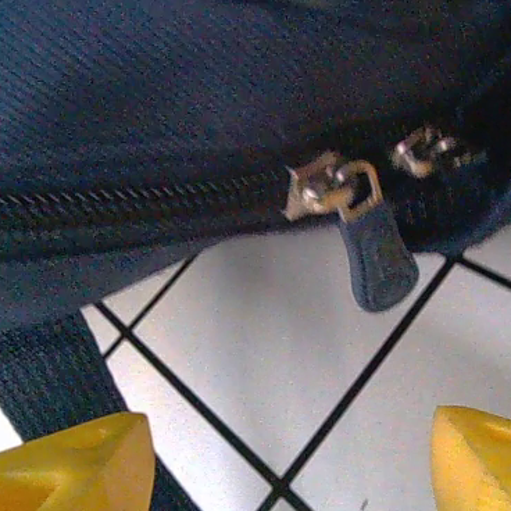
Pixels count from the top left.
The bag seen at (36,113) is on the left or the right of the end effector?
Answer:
Left
